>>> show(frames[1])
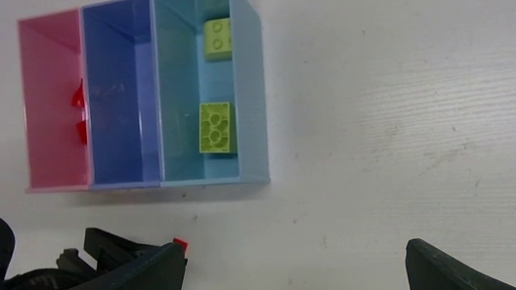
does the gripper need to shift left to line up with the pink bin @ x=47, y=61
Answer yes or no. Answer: yes
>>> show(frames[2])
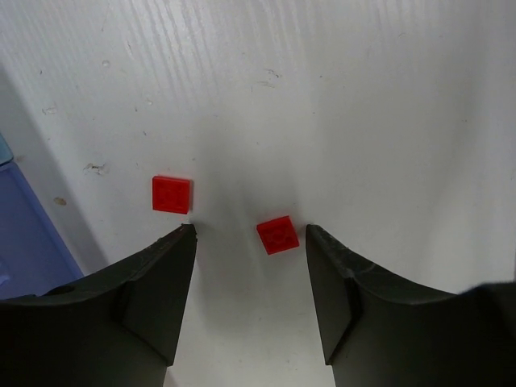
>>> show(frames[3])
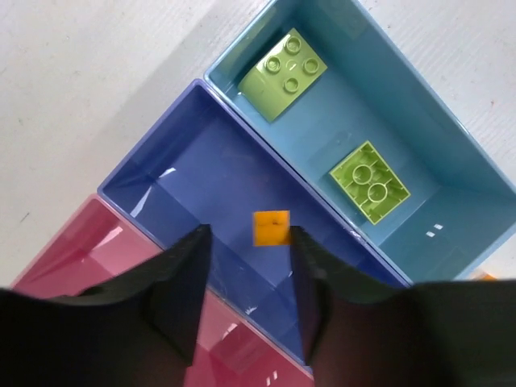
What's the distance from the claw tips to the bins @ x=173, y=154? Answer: 0.094 m
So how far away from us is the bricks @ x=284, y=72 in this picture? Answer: 0.190 m
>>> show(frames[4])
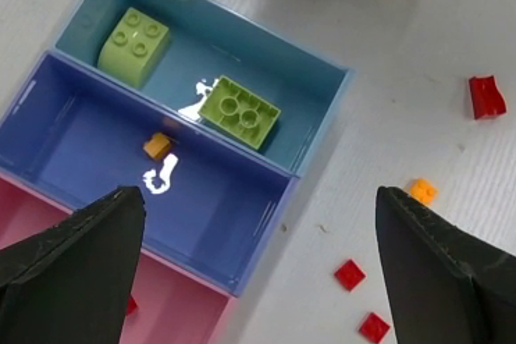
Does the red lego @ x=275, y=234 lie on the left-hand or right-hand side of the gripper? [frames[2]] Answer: right
